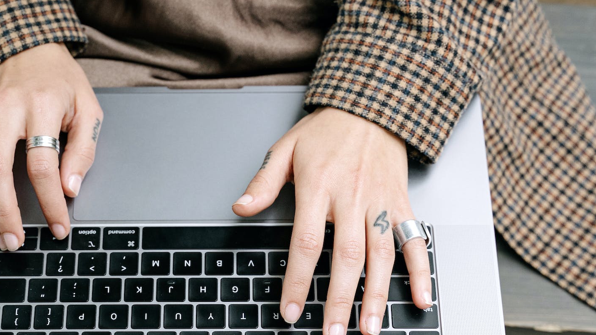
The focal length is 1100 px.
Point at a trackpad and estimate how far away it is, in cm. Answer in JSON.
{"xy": [184, 153], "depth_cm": 68.5}
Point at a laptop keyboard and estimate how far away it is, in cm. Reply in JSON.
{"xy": [174, 310], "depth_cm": 64.7}
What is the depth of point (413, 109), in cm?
66.9
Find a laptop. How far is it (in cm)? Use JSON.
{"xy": [190, 285], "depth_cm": 65.1}
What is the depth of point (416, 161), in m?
0.687
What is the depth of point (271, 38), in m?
0.752
